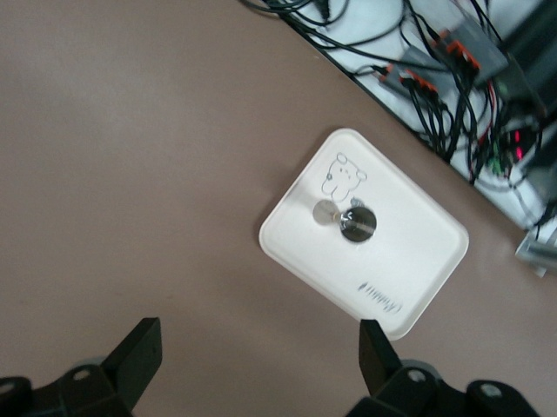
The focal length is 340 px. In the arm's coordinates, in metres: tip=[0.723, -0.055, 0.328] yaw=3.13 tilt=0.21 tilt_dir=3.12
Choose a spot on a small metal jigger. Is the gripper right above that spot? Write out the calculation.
Small metal jigger: at (357, 221)
Where the gripper would land: (225, 235)
Gap right in the image ≈ 0.148 m
Gap up in the image ≈ 0.029 m
Image right, in the arm's axes = (cos(yaw), sin(yaw)) = (cos(3.13), sin(3.13)) = (-1.000, 0.012)
Image up, in the arm's axes = (-sin(yaw), cos(yaw)) = (-0.012, -1.000)
Move = gap right × image right + gap up × image up = 0.148 × (-1.000, 0.012) + 0.029 × (-0.012, -1.000) = (-0.148, -0.027) m
Target = tip + move = (0.723, -0.055) + (-0.148, -0.027) = (0.575, -0.082) m
Length of the move = √((-0.148)² + (-0.027)²) = 0.150 m
Lined up (within 0.02 m)? 0.150 ≥ 0.02, so no
